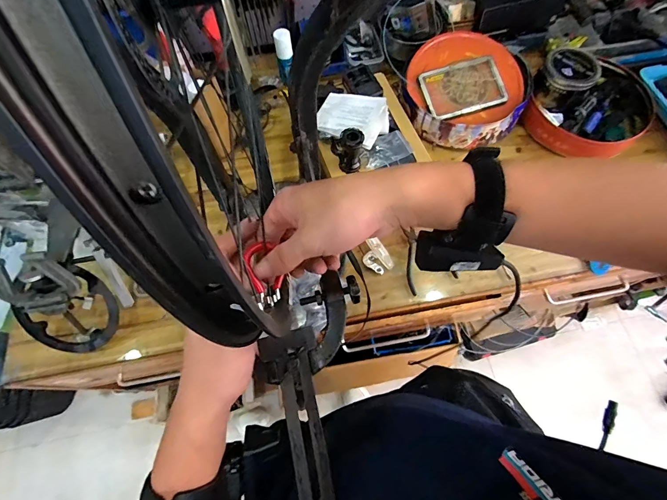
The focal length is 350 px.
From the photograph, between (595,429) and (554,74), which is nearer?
(554,74)

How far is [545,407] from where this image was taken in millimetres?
1408

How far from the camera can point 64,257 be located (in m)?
0.65

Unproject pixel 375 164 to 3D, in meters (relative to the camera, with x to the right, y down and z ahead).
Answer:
(0.092, -0.188, 0.759)

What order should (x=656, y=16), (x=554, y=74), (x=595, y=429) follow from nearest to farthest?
(x=554, y=74) → (x=656, y=16) → (x=595, y=429)

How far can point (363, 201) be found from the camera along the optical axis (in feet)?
0.80

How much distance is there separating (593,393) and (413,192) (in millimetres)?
1679

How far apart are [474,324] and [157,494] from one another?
0.97m

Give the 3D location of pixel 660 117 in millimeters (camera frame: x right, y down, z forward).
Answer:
(803, -327, 829)

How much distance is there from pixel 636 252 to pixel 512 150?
692 millimetres

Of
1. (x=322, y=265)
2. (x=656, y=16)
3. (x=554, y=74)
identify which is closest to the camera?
(x=322, y=265)

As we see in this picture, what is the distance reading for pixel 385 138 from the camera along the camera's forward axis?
77.6cm

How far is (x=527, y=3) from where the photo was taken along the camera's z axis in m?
0.86

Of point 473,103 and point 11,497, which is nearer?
point 473,103

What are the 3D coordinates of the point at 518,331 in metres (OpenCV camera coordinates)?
(0.561, 0.246, 1.047)

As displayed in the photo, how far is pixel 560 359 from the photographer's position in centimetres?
146.3

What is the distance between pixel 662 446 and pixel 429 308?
143.7cm

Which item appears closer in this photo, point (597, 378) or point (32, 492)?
point (32, 492)

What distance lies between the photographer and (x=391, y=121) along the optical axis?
80.0 cm

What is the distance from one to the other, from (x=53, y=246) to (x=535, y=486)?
0.79 metres

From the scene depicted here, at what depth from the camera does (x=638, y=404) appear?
1.42 meters

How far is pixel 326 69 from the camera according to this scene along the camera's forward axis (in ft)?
3.03

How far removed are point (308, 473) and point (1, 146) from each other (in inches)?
30.65
